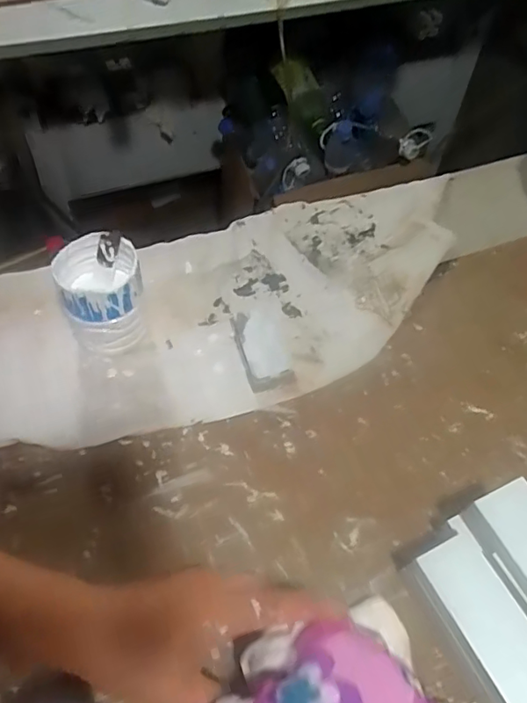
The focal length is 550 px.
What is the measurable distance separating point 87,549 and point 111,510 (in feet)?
0.098

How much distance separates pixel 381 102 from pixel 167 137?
526 millimetres

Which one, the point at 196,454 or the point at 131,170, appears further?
the point at 131,170

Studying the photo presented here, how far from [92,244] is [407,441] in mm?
297

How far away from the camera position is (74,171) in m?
1.442

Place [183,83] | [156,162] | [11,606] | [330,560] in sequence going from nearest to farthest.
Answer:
[11,606] → [330,560] → [183,83] → [156,162]

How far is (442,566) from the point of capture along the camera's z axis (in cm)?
34.3

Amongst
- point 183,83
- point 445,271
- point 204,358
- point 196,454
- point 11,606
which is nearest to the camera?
point 11,606

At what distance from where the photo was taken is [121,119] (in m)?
1.293

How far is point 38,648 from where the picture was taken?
29.2cm

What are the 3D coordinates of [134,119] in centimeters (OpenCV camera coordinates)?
(-30.6, -55.2, 129.9)

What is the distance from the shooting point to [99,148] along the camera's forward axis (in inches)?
54.12

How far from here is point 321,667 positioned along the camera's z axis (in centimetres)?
25.8

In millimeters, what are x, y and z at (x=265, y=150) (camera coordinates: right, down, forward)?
(5, -457, 1244)

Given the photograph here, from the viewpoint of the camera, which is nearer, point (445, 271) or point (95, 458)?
point (95, 458)

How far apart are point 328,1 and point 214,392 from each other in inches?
30.52

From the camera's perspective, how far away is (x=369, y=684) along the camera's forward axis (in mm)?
253

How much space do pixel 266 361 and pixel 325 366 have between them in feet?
0.186

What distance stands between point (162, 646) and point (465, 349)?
341mm

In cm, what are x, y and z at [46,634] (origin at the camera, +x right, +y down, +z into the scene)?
(-11.6, 15.2, 29.3)

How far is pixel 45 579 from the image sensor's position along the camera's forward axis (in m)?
0.305

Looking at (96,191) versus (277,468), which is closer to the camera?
(277,468)

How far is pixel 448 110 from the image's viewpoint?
1610 mm
